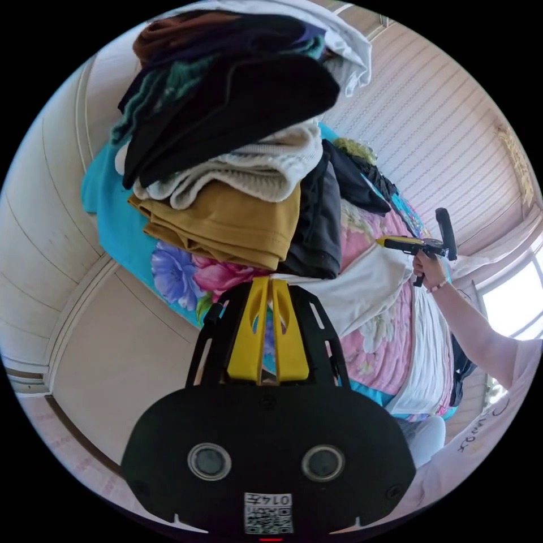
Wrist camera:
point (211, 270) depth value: 12 inches
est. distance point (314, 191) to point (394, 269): 19 inches
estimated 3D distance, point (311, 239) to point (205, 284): 9 inches
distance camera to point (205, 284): 12 inches
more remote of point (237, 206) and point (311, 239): Point (311, 239)
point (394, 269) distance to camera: 21 inches
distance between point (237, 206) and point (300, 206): 4 inches
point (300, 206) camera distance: 10 inches
